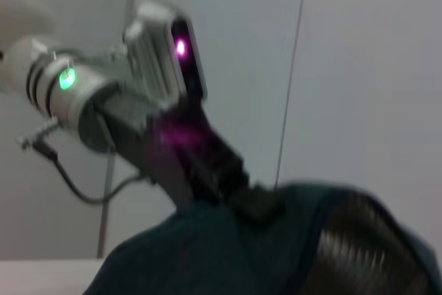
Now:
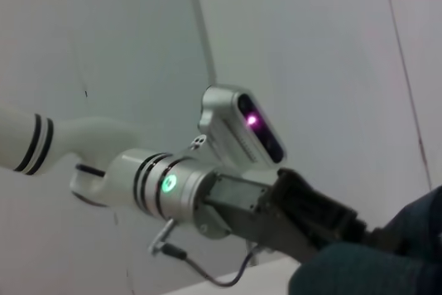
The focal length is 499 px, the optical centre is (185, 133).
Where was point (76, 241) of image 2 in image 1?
out of view
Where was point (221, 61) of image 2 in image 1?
hidden
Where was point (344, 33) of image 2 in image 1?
[248, 68]
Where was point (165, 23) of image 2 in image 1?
out of view
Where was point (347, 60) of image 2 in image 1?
[241, 94]
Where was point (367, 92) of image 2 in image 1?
[249, 130]
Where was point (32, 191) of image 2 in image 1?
out of view
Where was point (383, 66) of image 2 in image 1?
[269, 111]
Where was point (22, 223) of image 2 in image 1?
out of view
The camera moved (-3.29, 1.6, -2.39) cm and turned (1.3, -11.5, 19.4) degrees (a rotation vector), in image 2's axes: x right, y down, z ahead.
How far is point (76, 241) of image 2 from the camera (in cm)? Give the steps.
Match in image 1: out of view, so can't triangulate
Estimated depth ≈ 139.1 cm
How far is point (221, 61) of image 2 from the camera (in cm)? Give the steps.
Match in image 1: hidden, so can't triangulate
Estimated depth ≈ 130.8 cm
